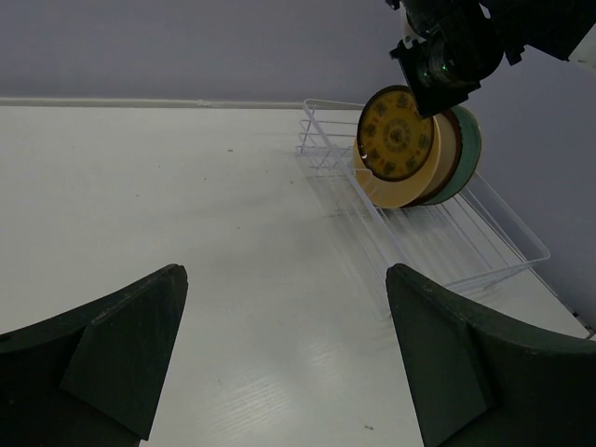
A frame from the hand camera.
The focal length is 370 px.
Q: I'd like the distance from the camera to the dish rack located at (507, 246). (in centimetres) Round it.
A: around 78 centimetres
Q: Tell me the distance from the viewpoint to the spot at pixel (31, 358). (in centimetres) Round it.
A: around 7 centimetres
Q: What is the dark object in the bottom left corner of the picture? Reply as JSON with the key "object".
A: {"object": "gripper finger"}
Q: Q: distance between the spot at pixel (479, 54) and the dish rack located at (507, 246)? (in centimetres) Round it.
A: around 56 centimetres
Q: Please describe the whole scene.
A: A white wire rack stands on a pale tabletop against a grey-blue background, holding several round plates or similar dishes of different colours. A dark mechanical gripper reaches in from the top right, close to the dishes. Two dark gripper fingers also show at the bottom left and bottom right, and much of the table is empty.
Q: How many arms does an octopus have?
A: Eight arms.
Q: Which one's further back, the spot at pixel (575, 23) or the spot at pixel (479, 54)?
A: the spot at pixel (479, 54)
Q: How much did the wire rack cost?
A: The photo doesn't show what the rack cost, so I can't tell.
